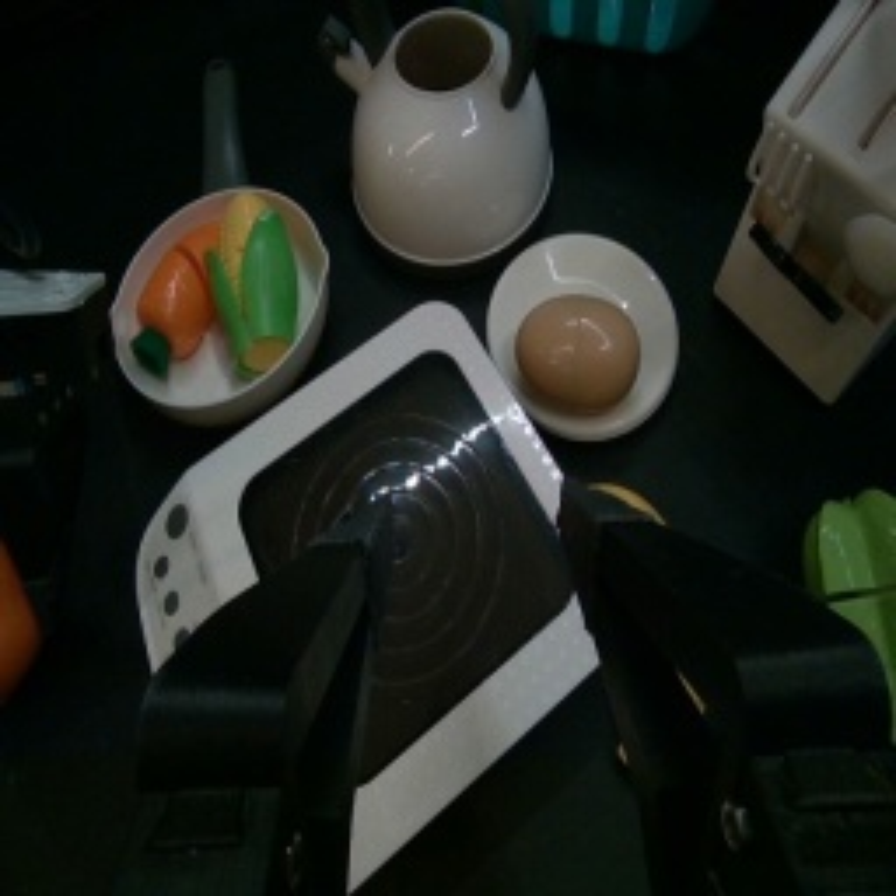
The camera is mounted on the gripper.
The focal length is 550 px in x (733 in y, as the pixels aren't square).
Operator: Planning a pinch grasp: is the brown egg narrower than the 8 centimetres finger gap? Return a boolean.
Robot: true
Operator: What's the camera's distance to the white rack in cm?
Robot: around 18.7 centimetres
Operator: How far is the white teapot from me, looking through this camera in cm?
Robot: around 25.9 centimetres
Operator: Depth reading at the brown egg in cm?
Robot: around 23.3 centimetres
